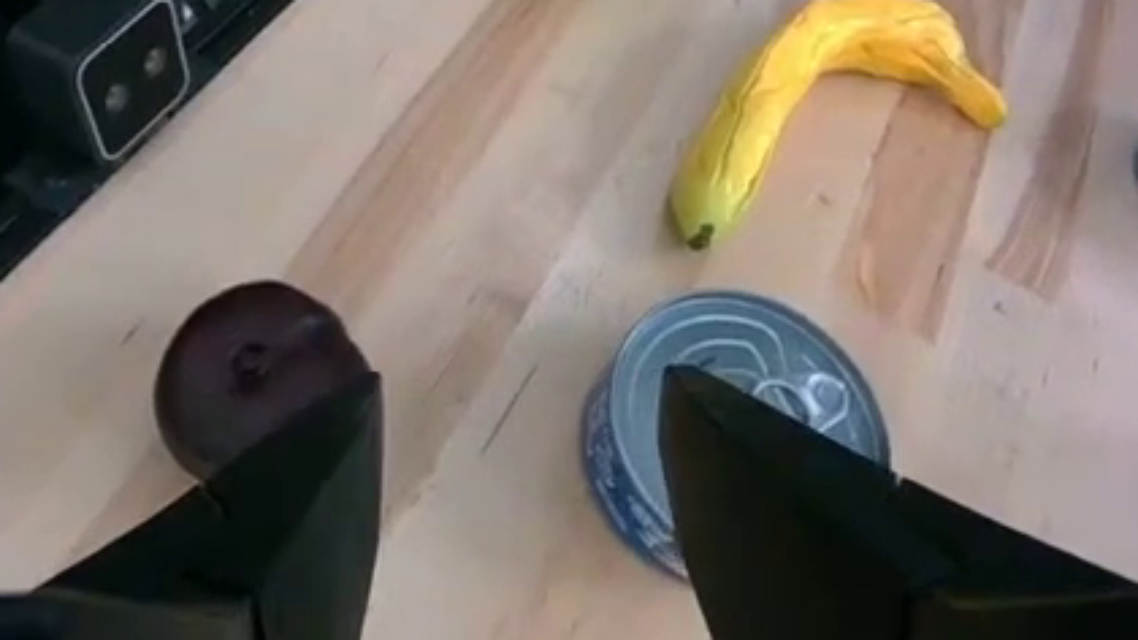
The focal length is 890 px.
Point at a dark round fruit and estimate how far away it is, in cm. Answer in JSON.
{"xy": [264, 353], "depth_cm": 21.8}
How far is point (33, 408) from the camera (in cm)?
24.9
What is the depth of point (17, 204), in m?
0.278
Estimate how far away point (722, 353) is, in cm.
26.5
